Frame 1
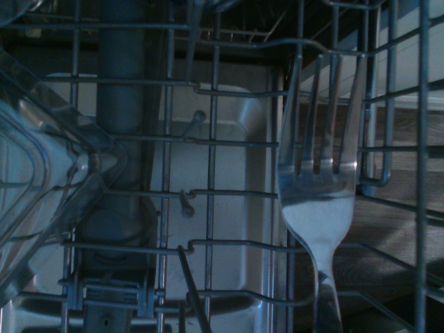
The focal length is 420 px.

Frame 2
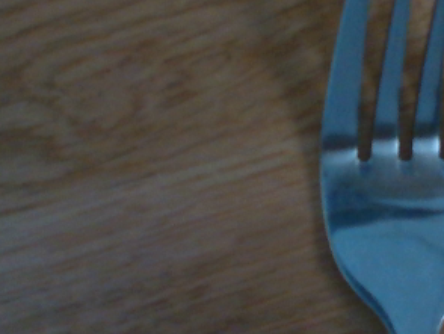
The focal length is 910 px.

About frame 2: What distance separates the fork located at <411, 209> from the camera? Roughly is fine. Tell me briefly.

Looks like 15 cm.

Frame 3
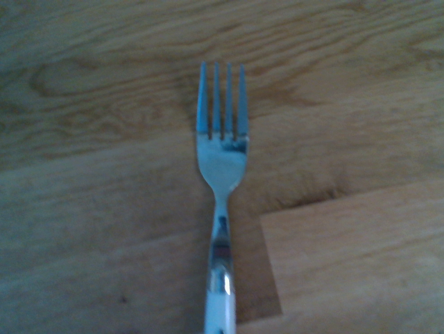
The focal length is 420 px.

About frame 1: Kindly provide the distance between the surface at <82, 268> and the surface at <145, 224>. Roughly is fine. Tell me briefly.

About 5 cm.

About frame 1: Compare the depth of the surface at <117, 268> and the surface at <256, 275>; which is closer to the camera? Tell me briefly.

Going with the surface at <117, 268>.

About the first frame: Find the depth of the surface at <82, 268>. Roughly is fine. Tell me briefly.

Maybe 26 cm.

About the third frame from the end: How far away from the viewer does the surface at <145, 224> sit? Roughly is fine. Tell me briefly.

Approximately 26 cm.

